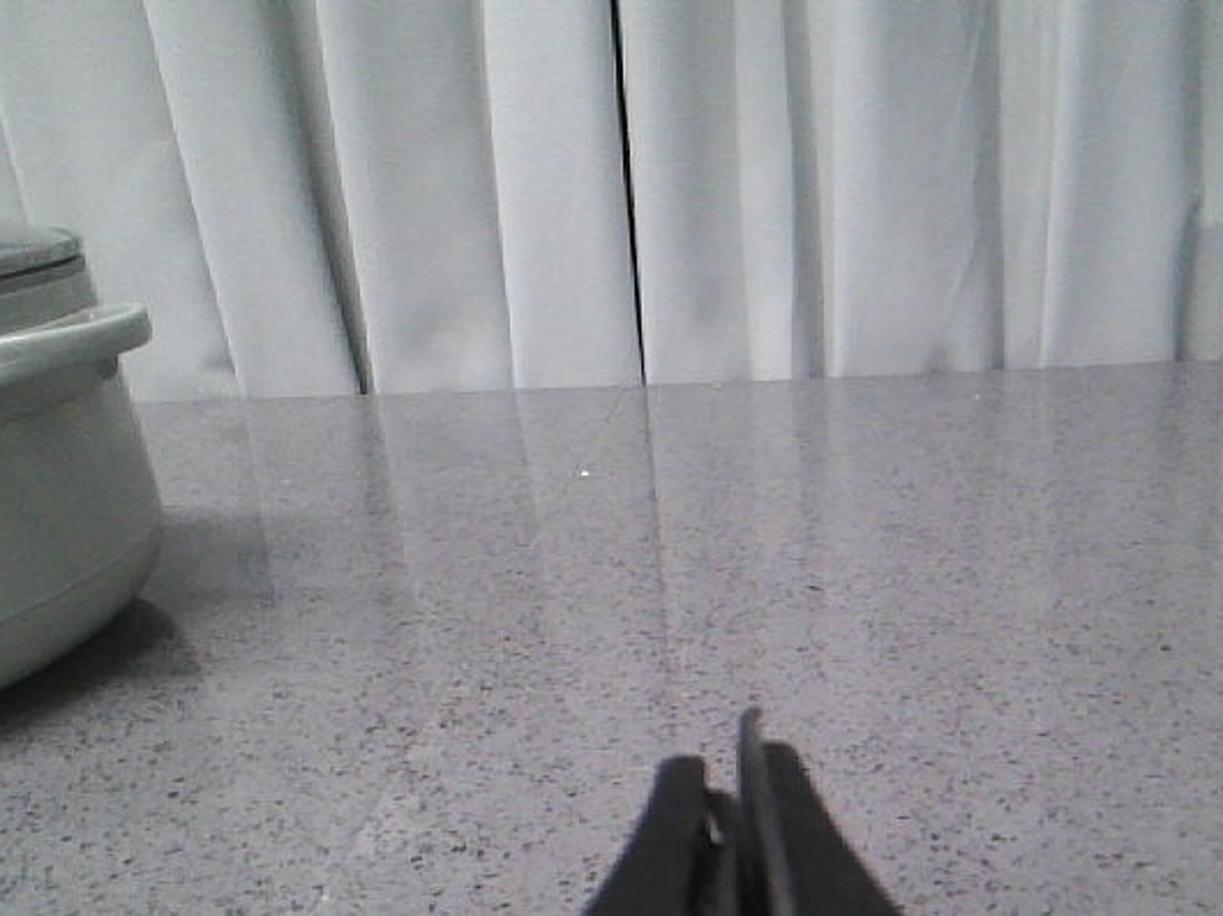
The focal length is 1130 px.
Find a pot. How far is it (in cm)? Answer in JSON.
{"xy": [68, 494], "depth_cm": 37.3}
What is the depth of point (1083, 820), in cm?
28.9
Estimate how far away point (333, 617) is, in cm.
43.5
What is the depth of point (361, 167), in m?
0.733
